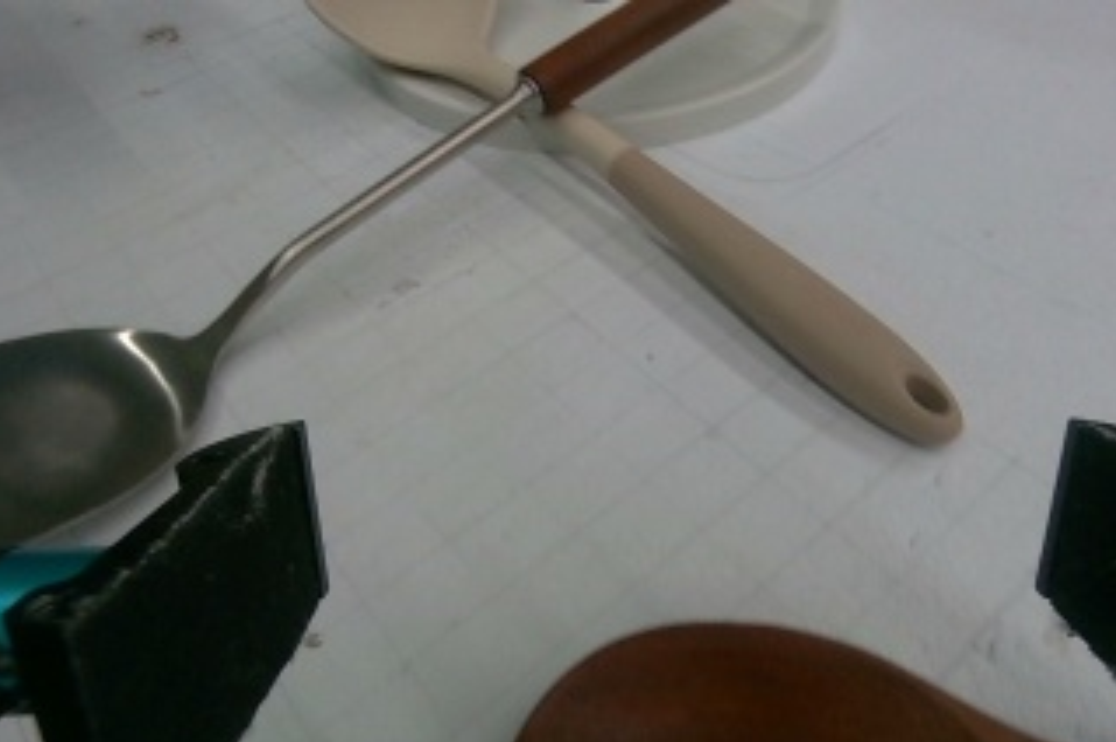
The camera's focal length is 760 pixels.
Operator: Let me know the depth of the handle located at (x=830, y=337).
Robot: approx. 19.6 cm
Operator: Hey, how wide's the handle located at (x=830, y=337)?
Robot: approx. 2.1 cm
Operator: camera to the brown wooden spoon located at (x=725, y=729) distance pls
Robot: approx. 14.4 cm
